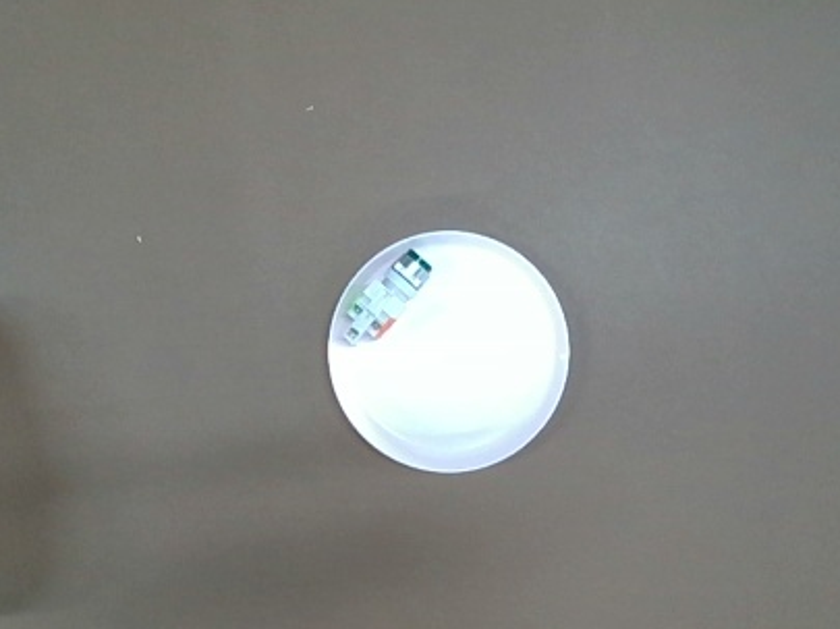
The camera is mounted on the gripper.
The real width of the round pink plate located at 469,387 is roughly 18.4 centimeters.
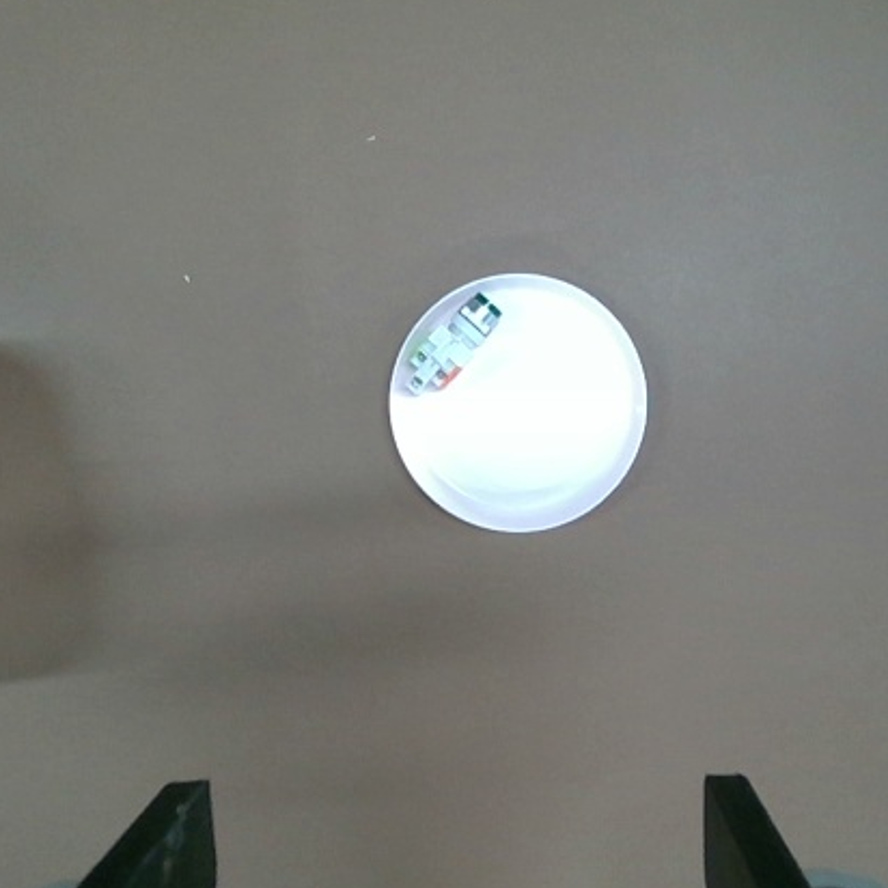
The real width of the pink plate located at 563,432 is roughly 18.5 centimeters.
